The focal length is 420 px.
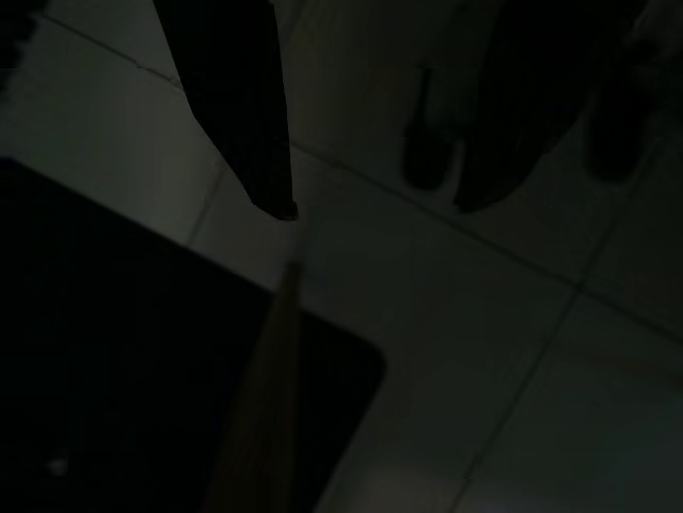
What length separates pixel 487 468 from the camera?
70.9 centimetres

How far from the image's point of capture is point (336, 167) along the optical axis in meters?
0.68

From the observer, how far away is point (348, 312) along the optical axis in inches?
27.35

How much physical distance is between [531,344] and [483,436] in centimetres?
17.3

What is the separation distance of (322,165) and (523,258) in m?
0.35

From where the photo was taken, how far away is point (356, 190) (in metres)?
0.68

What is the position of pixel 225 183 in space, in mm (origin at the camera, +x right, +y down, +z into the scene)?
(-186, -129, 691)

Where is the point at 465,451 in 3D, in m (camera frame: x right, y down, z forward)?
(0.210, 0.315, 0.709)

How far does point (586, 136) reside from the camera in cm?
64.2

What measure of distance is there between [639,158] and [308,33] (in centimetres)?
53.8

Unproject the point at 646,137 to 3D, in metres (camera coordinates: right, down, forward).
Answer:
(0.459, -0.189, 0.633)

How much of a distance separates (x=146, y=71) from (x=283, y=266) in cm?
38.3

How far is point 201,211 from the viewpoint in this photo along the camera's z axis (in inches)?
27.43

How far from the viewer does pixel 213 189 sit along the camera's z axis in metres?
0.69

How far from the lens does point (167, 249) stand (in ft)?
2.31

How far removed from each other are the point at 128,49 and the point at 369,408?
0.70 metres

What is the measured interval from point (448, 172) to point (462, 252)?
127 mm

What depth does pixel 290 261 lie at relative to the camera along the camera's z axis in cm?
69.3
